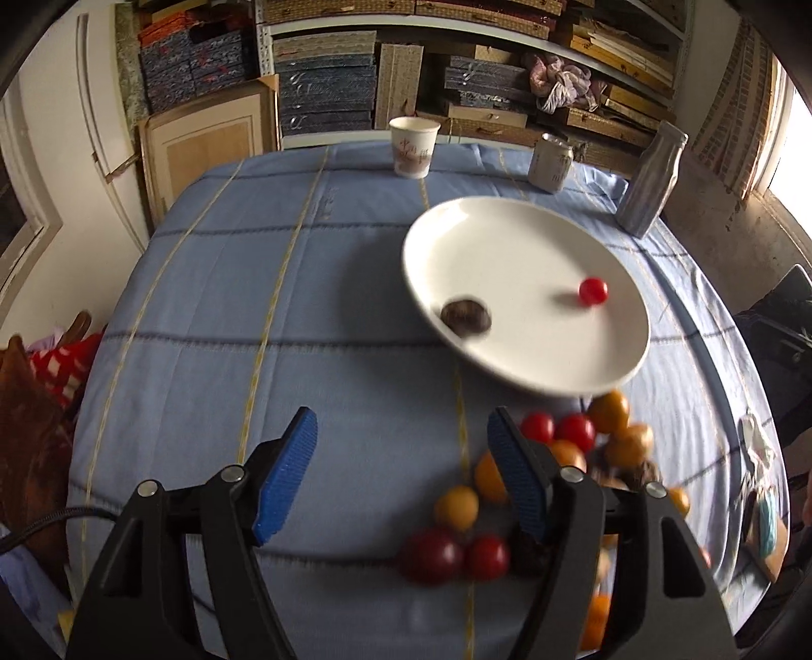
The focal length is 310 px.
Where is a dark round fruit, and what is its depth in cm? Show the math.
Position in the image: (466, 315)
Endpoints: (460, 298), (470, 337)
Size in pixels = sqrt((470 - 460)**2 + (337 - 298)**2) = 40 px
Physical size ~ 3.1 cm
Depth = focal length * physical size / size in pixels = 310 * 3.1 / 40 = 24.0 cm
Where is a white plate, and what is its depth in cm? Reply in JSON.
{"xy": [508, 244], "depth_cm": 32.7}
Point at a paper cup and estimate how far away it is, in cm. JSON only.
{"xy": [414, 147], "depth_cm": 38.0}
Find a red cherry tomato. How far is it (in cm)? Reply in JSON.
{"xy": [593, 291], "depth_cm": 26.5}
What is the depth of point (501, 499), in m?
0.17
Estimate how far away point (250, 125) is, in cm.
87.6
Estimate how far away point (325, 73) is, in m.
0.86
